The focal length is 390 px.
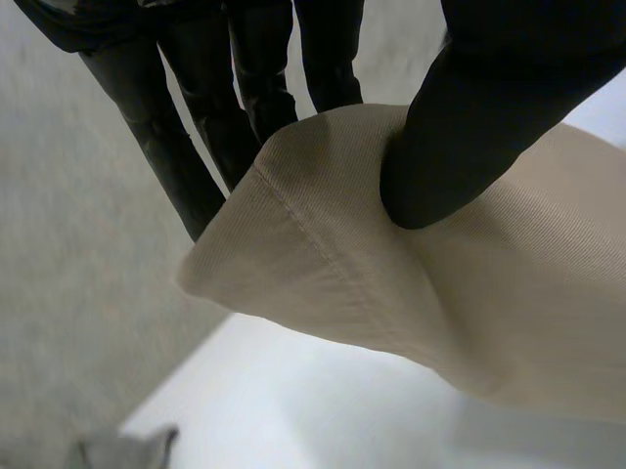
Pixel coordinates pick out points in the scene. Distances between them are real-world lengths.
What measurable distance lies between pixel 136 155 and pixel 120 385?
370 millimetres

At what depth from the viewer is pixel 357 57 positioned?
29.35 inches

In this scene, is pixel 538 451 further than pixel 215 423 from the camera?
No

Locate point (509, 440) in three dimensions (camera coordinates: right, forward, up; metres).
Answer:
(0.125, 0.243, -0.130)

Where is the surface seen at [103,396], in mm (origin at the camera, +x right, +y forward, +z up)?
(-336, 607, -253)

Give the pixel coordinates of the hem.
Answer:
(322, 254)

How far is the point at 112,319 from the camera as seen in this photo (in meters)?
0.603

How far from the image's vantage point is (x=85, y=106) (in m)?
0.558

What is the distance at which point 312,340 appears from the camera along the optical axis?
463 mm

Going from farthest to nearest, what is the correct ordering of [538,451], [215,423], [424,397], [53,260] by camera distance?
[53,260] > [215,423] > [424,397] > [538,451]

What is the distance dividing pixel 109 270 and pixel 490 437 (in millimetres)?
559

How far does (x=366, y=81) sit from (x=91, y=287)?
61.5cm

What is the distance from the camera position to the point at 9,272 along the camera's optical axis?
53.8cm

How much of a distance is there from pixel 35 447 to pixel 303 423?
47.7 cm

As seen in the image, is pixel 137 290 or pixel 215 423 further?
pixel 137 290

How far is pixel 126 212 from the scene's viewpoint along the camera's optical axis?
0.596m

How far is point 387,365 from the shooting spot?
0.358m

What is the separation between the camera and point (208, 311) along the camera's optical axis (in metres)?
0.669
